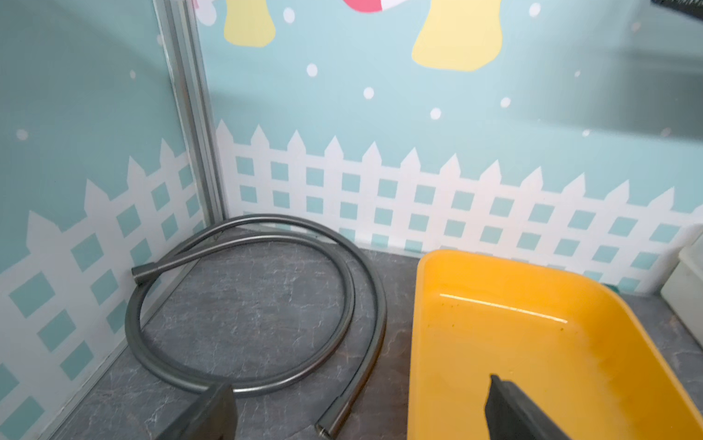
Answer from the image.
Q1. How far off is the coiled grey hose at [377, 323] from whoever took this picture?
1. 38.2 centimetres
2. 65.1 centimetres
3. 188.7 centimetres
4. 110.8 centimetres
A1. 1. 38.2 centimetres

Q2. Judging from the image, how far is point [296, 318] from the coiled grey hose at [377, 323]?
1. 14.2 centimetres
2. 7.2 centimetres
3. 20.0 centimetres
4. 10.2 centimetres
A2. 4. 10.2 centimetres

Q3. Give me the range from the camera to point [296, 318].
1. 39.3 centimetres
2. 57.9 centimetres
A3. 1. 39.3 centimetres

